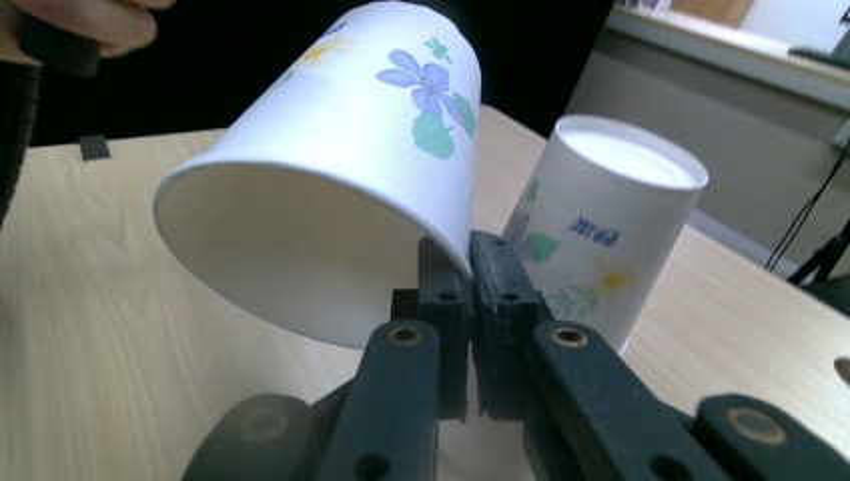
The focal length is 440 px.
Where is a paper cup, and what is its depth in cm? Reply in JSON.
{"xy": [614, 185], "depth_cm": 13.5}
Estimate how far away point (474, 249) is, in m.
0.101
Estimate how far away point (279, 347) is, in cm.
27.2
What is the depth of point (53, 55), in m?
0.160
